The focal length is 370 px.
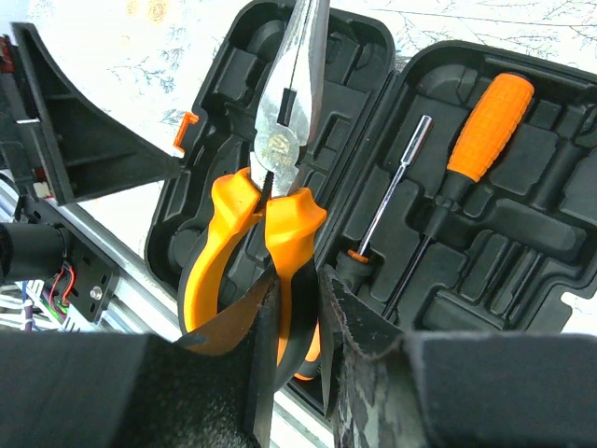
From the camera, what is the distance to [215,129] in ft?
1.001

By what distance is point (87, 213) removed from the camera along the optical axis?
0.416 metres

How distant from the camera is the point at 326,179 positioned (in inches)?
10.19

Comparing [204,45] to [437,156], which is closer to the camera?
[437,156]

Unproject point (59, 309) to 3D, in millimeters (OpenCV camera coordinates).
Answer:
(-287, 96, 428)

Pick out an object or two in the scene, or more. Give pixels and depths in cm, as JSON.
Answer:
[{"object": "orange-handled screwdriver", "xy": [488, 126], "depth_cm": 21.0}, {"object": "long-nose pliers", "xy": [280, 177], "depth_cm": 11.8}]

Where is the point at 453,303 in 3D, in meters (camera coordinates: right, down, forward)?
(0.092, 0.046, 0.220)

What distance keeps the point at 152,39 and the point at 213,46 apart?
0.086 m

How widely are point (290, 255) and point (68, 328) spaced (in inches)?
16.14

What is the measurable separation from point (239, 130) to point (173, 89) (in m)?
0.107

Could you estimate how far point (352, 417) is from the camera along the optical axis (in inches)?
2.22

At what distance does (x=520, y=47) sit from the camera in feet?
0.763

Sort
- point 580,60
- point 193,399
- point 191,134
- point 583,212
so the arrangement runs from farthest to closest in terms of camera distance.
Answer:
1. point 191,134
2. point 580,60
3. point 583,212
4. point 193,399

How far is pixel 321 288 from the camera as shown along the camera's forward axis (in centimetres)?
12.0

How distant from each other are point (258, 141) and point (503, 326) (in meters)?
0.180

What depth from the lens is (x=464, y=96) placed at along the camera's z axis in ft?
0.783

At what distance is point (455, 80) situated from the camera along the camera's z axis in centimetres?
24.2

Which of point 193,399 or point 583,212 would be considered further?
point 583,212
